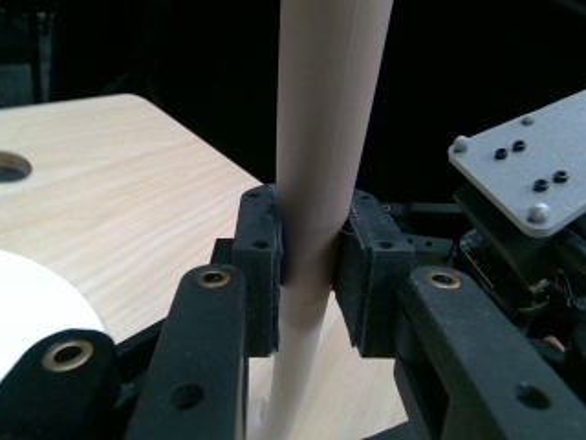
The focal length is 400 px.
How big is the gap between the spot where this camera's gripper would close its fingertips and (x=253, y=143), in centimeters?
129.7

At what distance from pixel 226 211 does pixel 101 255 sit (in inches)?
6.10

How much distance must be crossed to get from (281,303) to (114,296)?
242 millimetres

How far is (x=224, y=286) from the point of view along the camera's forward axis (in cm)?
7.2

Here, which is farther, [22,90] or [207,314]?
[22,90]

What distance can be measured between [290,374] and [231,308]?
77 mm

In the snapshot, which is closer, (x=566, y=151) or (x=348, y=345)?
(x=566, y=151)

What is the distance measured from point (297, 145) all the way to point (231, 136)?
137.3cm

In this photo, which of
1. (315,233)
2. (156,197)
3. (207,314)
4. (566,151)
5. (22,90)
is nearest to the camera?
(207,314)

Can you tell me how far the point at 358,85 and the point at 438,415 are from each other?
5.9 cm

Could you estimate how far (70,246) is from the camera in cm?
32.3

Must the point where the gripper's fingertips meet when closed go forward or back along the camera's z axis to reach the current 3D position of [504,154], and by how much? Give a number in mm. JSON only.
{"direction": "forward", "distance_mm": 55}

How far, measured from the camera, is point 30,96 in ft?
4.838

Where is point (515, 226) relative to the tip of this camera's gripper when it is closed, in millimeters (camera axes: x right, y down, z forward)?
(86, 1, 55)

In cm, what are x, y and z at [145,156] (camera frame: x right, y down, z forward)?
(-17.5, -7.5, 46.3)

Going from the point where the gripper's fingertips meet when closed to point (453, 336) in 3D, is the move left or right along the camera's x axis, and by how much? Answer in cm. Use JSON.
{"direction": "right", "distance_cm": 1.9}

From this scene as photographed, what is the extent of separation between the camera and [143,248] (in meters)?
0.356

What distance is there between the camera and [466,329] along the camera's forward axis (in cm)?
6.3

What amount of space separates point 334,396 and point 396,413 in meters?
0.060

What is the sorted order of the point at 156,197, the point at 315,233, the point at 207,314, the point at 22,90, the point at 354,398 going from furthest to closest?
the point at 22,90 → the point at 156,197 → the point at 354,398 → the point at 315,233 → the point at 207,314

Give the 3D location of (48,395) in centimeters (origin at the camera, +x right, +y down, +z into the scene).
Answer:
(-3.2, 2.3, 5.0)

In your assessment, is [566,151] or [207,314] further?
[566,151]

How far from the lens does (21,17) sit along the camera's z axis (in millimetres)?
1057

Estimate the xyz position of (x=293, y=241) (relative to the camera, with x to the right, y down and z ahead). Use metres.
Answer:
(0.000, 0.005, 0.096)

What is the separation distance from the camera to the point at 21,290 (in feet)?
0.867

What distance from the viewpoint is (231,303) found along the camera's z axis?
0.068 m

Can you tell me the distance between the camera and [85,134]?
17.52 inches
